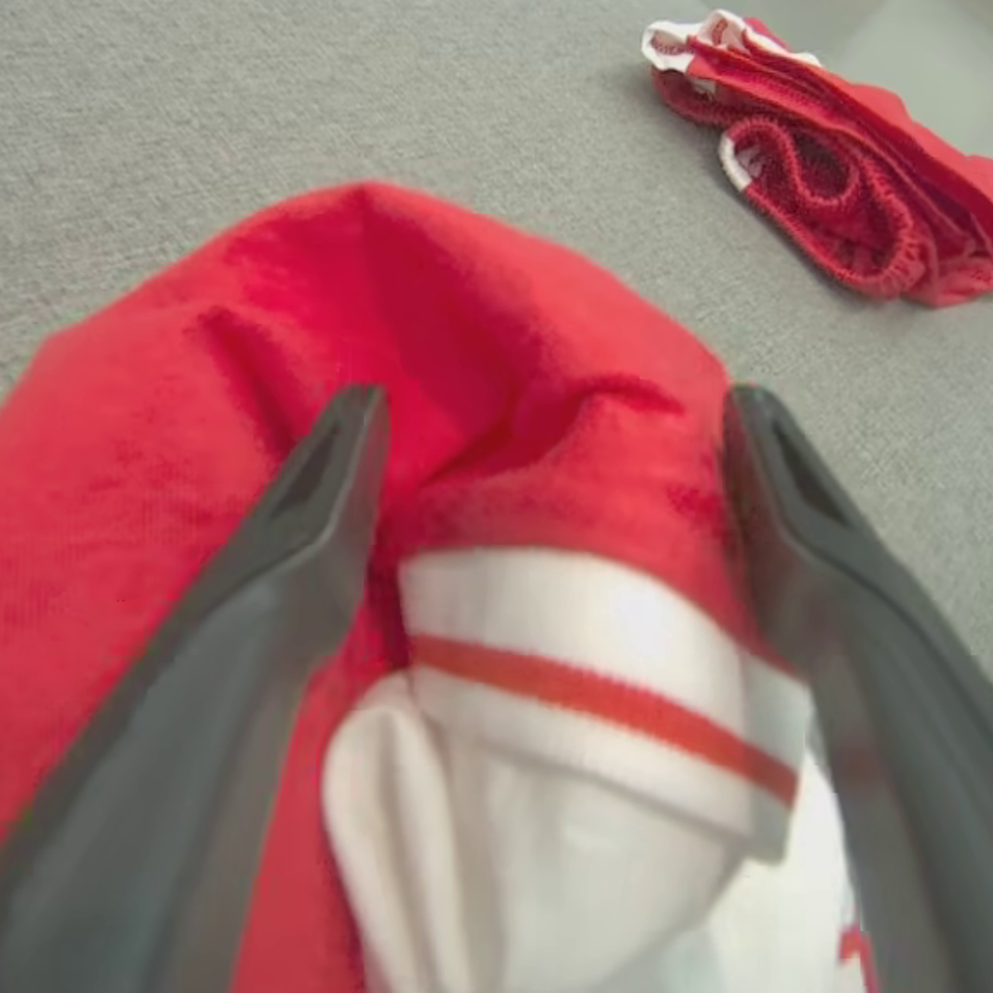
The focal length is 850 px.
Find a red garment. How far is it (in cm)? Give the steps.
Position in the image: (916, 218)
Opposite edges: (788, 236), (877, 88)
Apparent size = √((877 - 788)² + (236 - 88)²) = 173 px
Physical size ≈ 5.9 cm
Distance = focal length · physical size / apparent size = 850 · 5.9 / 173 = 29.0 cm
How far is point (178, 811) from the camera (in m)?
0.062
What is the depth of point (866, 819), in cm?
6.9
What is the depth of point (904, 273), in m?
0.296
